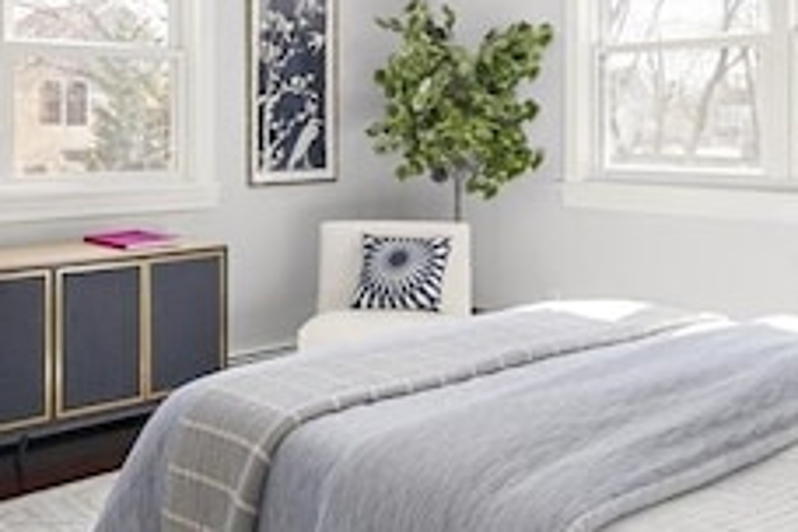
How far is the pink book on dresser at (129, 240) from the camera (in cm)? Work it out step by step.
Opposite edges: (82, 239), (176, 239)
Real span ≈ 37.7 cm
Span in the image = 176 - 82 = 94 px
Focal length ≈ 1150 px
Distance from the camera = focal length · real span / span in the image = 1150 · 37.7 / 94 = 461.2 cm
